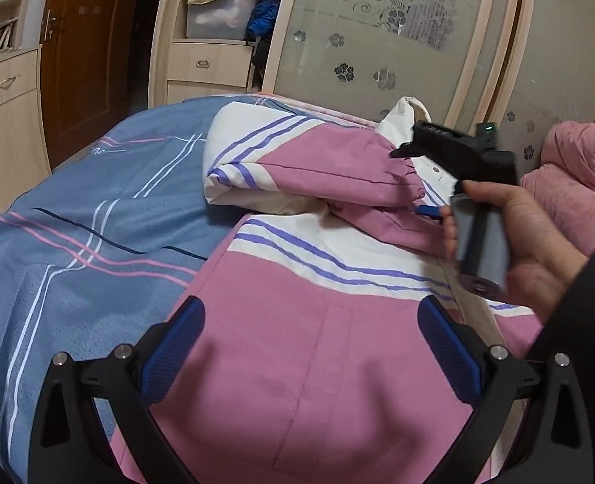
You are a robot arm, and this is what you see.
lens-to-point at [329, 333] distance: 7.2 in.
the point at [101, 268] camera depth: 7.6 in.
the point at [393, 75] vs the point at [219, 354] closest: The point at [219, 354].
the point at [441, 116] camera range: 34.5 in.
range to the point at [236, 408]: 4.9 in.
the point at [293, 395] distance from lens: 5.5 in.
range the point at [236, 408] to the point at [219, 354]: 1.4 in.
